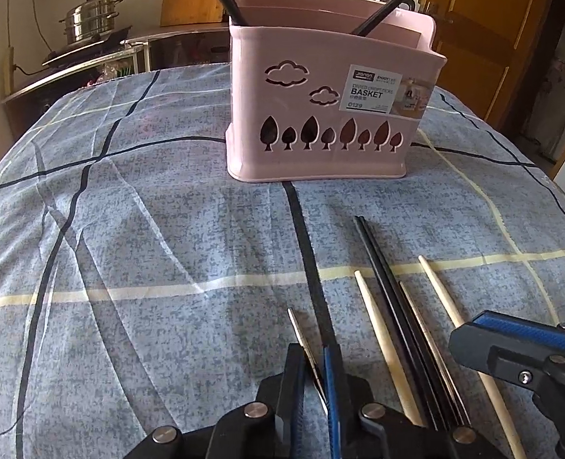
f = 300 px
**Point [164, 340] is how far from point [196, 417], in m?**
0.039m

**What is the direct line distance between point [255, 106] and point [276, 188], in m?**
0.058m

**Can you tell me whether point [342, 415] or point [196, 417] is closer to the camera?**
point [342, 415]

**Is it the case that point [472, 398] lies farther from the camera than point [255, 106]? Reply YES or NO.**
NO

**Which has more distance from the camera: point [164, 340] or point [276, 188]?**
point [276, 188]

